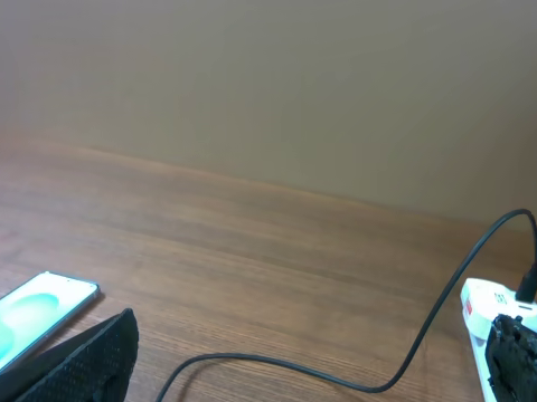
How far do I shift left or right to line up with the phone @ (15, 327), in mm? Return JSON. Use signs: + is right.
Answer: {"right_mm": -248}
How much approach distance remains between the fingertips and the phone @ (15, 327), in mm? Return JSON.
Answer: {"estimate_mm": 153}
